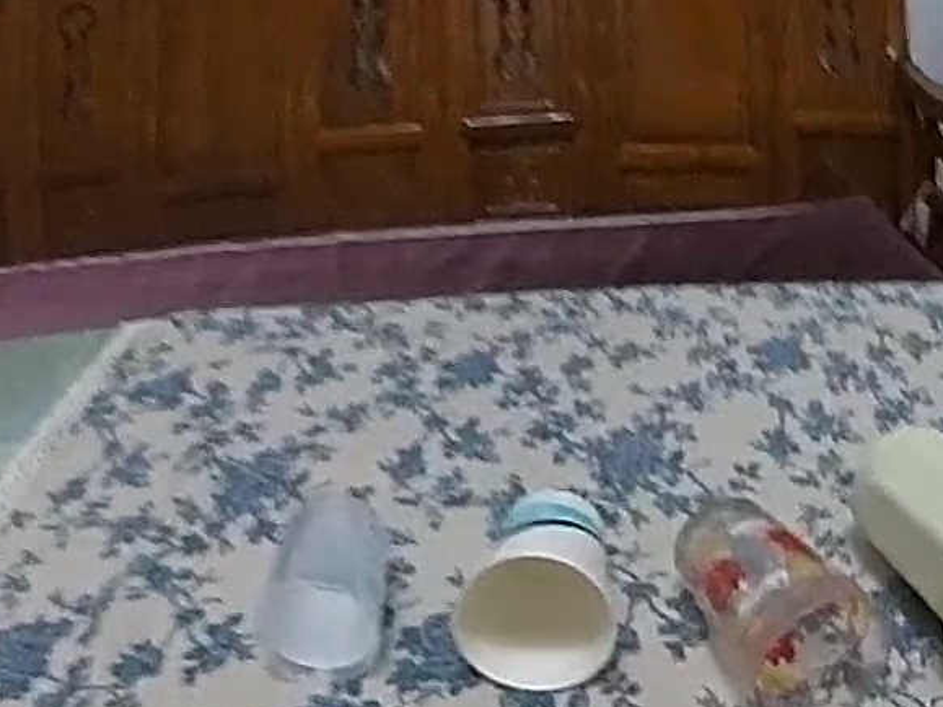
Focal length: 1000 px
Prompt: If you widened the canvas to add room next to the frosted plastic cup seen at x=326, y=585 on the side away from the white paper cup seen at x=533, y=623, which edge would you extend, left or right?
Response: left

Prompt: In the camera image, which one lacks the other on its left side: the white paper cup seen at x=533, y=623 or the frosted plastic cup seen at x=326, y=585?
Response: the frosted plastic cup

